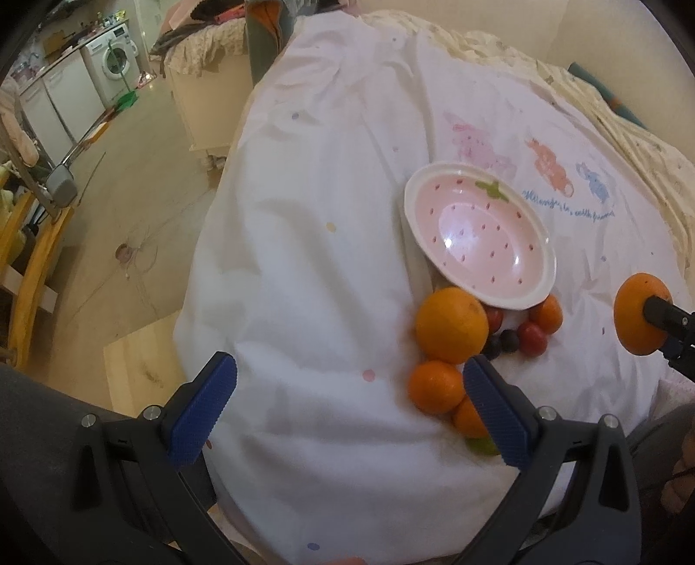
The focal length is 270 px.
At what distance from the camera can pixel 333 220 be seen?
0.23 m

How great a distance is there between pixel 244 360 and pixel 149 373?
0.52m

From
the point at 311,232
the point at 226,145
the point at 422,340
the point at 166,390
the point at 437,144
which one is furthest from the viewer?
the point at 226,145

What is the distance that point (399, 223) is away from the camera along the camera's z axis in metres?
0.26

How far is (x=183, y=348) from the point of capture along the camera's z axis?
8.12 inches

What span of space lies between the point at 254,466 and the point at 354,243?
7.82 inches

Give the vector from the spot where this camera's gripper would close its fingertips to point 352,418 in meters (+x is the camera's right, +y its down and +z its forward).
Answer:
(0.002, 0.064, 0.041)

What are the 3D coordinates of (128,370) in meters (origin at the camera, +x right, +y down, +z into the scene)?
(-0.549, 0.227, 0.466)

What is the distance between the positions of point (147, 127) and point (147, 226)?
0.92 metres

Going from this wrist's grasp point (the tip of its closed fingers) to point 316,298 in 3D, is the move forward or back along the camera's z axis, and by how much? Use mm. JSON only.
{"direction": "forward", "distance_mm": 75}

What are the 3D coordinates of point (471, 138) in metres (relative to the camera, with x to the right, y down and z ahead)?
(0.196, -0.226, 0.358)

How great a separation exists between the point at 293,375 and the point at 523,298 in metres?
0.22

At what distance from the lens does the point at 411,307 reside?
0.22 metres

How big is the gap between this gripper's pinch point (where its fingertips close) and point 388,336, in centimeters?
8.3

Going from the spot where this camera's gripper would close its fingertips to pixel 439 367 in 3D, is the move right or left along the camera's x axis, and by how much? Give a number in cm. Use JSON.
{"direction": "right", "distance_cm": 6.6}

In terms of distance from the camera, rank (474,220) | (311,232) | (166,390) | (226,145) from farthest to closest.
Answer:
(226,145)
(166,390)
(474,220)
(311,232)

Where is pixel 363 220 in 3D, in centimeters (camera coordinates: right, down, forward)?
(1.3, -5.4, 24.5)

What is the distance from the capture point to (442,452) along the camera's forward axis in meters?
0.16

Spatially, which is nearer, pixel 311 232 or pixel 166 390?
pixel 311 232

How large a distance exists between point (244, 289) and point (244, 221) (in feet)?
0.22

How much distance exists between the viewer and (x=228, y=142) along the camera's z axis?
30.61 inches

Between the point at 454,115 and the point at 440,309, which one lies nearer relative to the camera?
the point at 440,309

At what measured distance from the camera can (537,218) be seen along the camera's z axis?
278mm

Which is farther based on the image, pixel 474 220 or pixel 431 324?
pixel 474 220

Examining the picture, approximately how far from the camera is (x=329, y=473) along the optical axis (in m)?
0.15

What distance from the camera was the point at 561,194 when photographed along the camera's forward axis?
333 millimetres

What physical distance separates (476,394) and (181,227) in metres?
1.00
